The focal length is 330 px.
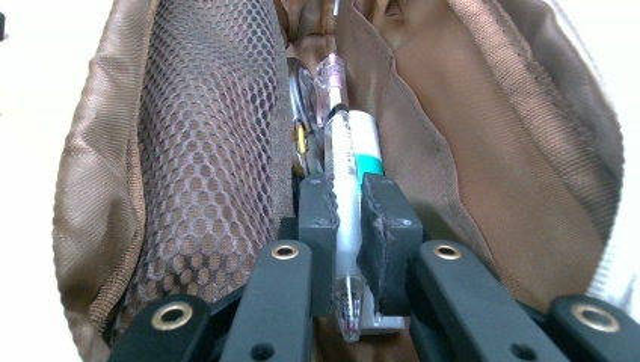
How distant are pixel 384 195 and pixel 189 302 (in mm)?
51

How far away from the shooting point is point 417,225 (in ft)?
0.237

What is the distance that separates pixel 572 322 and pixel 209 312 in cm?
5.9

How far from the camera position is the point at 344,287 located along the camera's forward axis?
0.085 meters

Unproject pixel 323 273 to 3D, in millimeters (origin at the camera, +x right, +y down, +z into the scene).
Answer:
(1, 21, 75)

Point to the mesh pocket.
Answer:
(204,151)

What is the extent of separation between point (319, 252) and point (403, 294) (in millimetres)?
22

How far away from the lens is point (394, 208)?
78 millimetres

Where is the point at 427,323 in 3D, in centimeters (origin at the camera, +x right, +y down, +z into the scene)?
(2.3, 2.9, 6.8)

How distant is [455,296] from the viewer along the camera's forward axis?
5.6 centimetres

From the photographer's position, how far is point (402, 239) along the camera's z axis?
0.236 ft

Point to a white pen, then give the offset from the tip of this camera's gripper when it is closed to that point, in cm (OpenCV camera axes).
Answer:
(347,187), offset (0.0, -0.6, -1.7)

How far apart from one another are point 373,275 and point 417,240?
0.047 ft

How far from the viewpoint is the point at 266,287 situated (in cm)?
5.9

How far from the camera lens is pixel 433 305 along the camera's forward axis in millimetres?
60

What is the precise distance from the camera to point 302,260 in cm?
6.6
